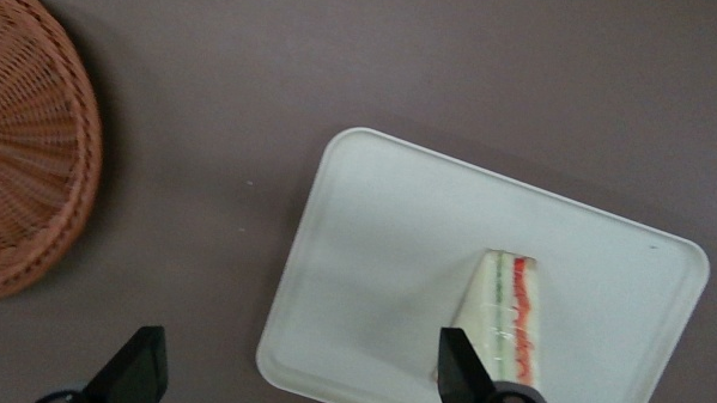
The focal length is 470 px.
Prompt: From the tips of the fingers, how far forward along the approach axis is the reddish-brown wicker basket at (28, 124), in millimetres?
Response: Approx. 259mm

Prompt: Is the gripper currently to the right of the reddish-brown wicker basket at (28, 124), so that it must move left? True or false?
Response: True

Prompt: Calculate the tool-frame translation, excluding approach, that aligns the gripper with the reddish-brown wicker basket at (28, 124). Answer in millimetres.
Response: 263mm left; 63mm up

